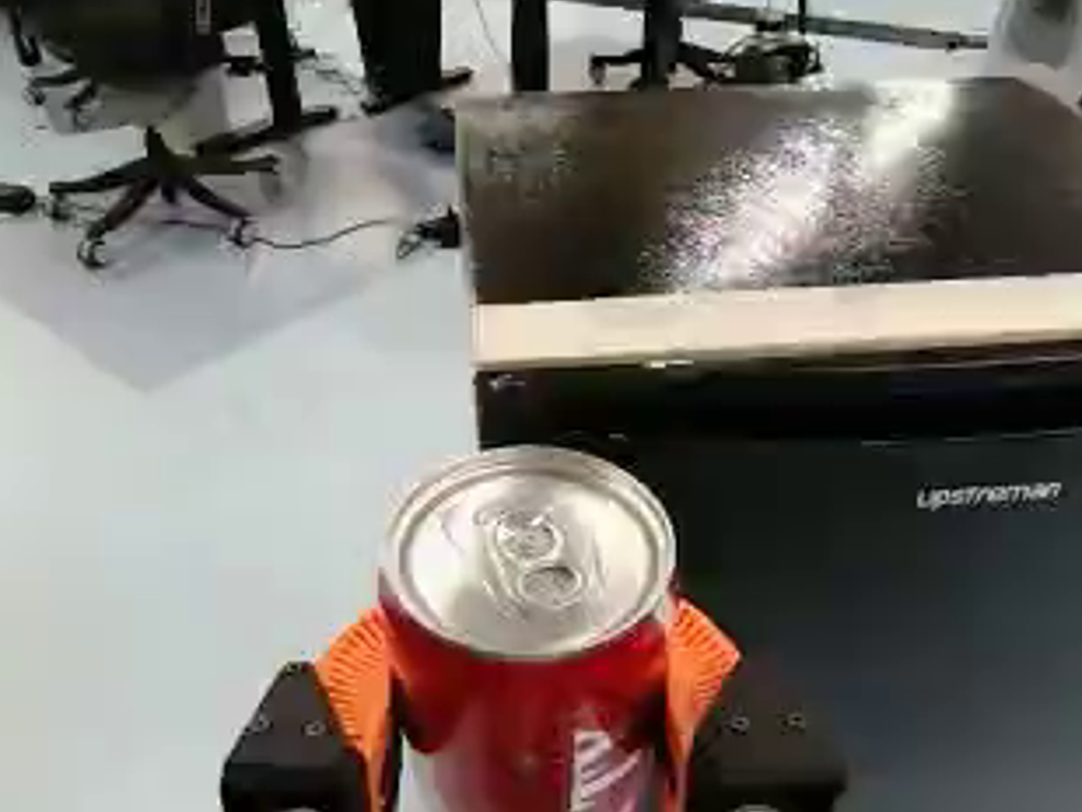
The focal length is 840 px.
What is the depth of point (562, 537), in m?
0.162
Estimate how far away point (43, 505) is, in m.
1.503
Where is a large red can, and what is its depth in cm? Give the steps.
Position in the image: (533, 558)
Endpoints: (400, 682), (663, 682)
Size in the image = 663 - 400 = 263 px
True size: about 4.9 cm
Depth = focal length * true size / size in the image = 840 * 4.9 / 263 = 15.7 cm
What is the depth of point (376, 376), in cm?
181.5
